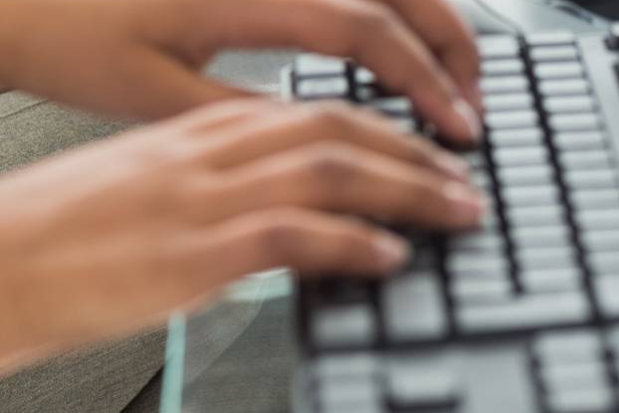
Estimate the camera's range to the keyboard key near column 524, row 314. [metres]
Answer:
1.001 m.
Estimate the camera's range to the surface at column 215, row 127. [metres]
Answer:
1.033 m.
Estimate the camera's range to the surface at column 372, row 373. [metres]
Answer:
0.978 m.
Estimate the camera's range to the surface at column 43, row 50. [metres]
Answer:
1.114 m.
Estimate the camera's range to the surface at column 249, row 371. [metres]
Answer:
1.059 m.
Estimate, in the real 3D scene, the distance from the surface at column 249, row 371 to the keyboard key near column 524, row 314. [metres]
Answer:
0.133 m.
